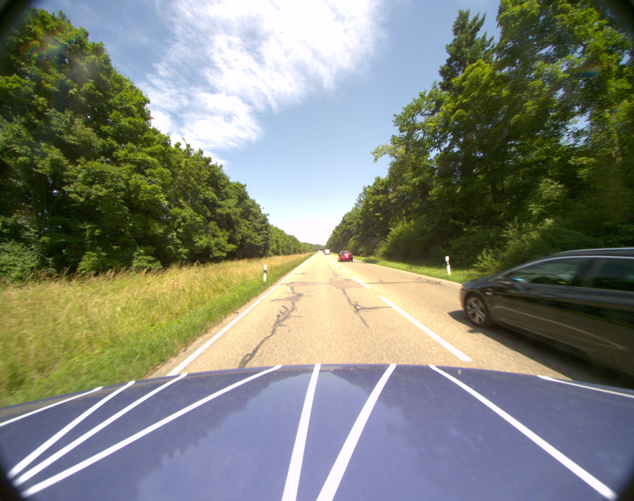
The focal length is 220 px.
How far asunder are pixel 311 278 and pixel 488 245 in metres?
11.6

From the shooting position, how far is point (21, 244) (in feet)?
51.9

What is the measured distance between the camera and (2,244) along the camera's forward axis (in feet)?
49.3

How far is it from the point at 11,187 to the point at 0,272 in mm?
6005

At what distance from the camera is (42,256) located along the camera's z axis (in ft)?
50.9

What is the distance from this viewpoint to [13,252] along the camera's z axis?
48.6 feet

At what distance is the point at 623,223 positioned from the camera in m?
8.06

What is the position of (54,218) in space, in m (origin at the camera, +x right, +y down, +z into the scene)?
(-18.33, -2.42, 15.44)

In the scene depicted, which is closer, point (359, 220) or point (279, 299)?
point (279, 299)

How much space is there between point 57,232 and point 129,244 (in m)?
3.73

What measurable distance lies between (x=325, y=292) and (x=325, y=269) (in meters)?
12.4

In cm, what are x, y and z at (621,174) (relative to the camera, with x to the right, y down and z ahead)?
(1226, -316, 901)

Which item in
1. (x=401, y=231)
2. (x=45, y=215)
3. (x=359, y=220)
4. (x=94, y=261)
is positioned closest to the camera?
(x=94, y=261)

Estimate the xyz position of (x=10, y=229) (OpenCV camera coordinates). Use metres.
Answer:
(-22.04, -1.70, 15.93)

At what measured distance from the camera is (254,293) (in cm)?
895

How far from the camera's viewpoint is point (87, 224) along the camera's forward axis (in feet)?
53.5

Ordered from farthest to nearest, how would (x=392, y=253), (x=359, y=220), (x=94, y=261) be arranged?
1. (x=359, y=220)
2. (x=392, y=253)
3. (x=94, y=261)

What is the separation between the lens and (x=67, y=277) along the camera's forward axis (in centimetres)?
1756

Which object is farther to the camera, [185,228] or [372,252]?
[372,252]

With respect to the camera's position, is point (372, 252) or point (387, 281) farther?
point (372, 252)

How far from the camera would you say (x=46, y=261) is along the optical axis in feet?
51.8

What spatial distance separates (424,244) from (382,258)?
12.6 m

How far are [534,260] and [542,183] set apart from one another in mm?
6042
